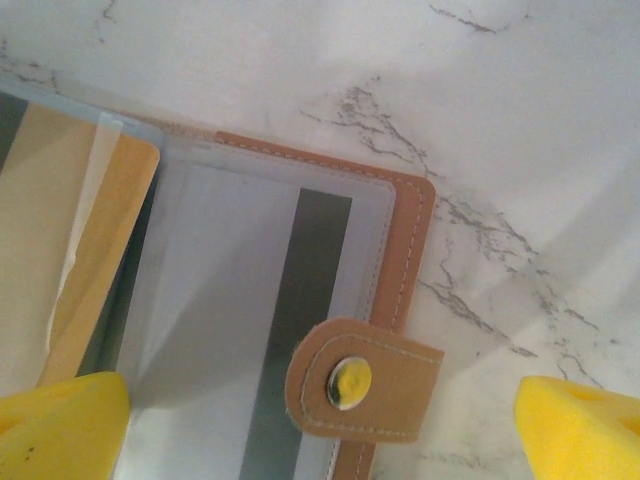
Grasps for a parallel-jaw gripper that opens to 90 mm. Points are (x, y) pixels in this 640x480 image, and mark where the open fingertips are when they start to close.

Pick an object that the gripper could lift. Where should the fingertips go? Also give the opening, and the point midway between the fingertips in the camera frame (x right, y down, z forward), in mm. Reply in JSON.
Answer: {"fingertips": [[313, 467], [404, 277]], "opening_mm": 46, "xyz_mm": [9, 28, 86]}

